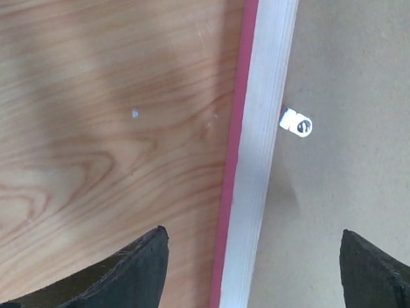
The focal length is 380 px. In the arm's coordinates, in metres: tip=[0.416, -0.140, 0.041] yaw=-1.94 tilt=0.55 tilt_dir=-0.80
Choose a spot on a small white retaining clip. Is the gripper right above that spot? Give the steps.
Small white retaining clip: pixel (296, 123)
Spot straight below the gripper: (240, 214)
Error right in the image ~ 0.024 m
Error up in the image ~ 0.039 m
Image right, in the arm's axes = (cos(yaw), sin(yaw)) = (cos(-1.94), sin(-1.94)) = (-0.361, -0.933)
Image up, in the arm's axes = (-sin(yaw), cos(yaw)) = (0.933, -0.361)
Move = error right * image right + error up * image up = 0.024 * (-0.361, -0.933) + 0.039 * (0.933, -0.361) = (0.028, -0.036) m
New position = tip + move = (0.416, -0.140) + (0.028, -0.036) = (0.444, -0.176) m
Distance to move = sqrt(0.028**2 + (-0.036)**2) = 0.046 m
Lined up (within 0.02 m)? 0.046 >= 0.02, so no
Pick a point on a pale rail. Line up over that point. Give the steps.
Pale rail: pixel (254, 180)
Spot straight below the gripper: (240, 214)
Error right in the image ~ 0.006 m
Error up in the image ~ 0.015 m
Image right, in the arm's axes = (cos(yaw), sin(yaw)) = (cos(-1.94), sin(-1.94)) = (-0.361, -0.933)
Image up, in the arm's axes = (-sin(yaw), cos(yaw)) = (0.933, -0.361)
Move = error right * image right + error up * image up = 0.006 * (-0.361, -0.933) + 0.015 * (0.933, -0.361) = (0.012, -0.011) m
New position = tip + move = (0.416, -0.140) + (0.012, -0.011) = (0.428, -0.151) m
Distance to move = sqrt(0.012**2 + (-0.011)**2) = 0.016 m
Lined up already (within 0.02 m)? 0.016 < 0.02, so yes
